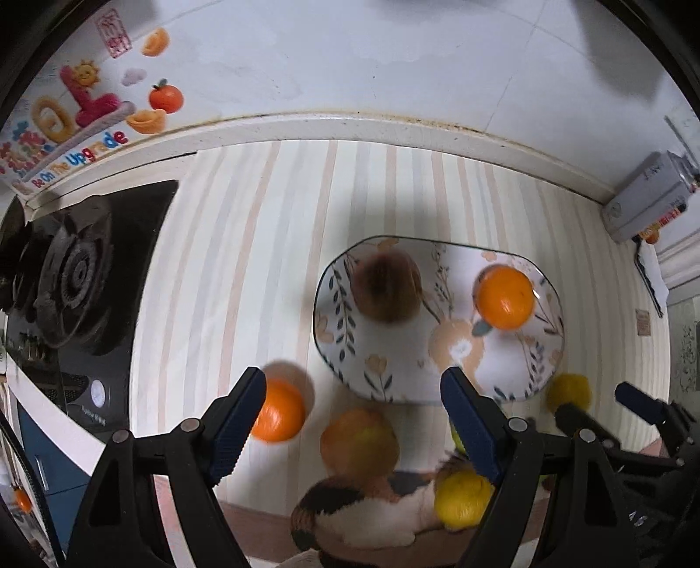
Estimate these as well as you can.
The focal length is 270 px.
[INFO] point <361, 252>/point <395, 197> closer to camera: point <361, 252>
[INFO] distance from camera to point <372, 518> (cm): 21
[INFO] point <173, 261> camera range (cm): 28
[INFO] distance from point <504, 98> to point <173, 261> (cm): 46
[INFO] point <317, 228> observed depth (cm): 29
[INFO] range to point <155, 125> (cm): 27
